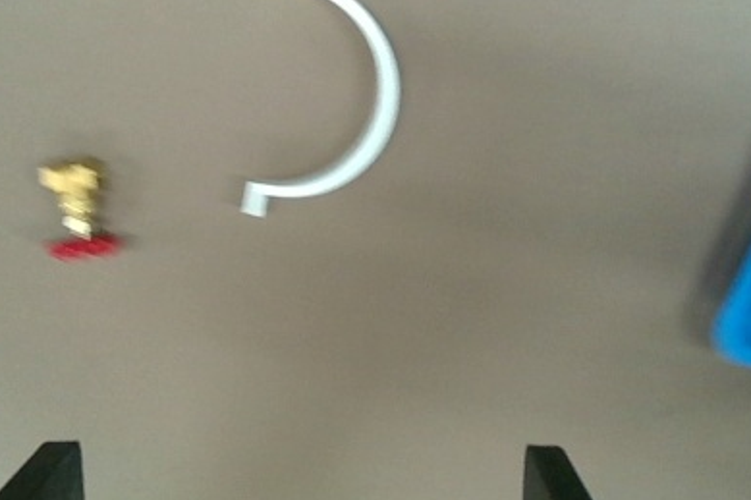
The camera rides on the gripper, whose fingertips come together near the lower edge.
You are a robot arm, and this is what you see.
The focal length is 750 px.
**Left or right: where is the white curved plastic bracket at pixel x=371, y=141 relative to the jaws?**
Right.

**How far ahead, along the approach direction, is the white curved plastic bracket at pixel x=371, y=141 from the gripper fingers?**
39.7cm.

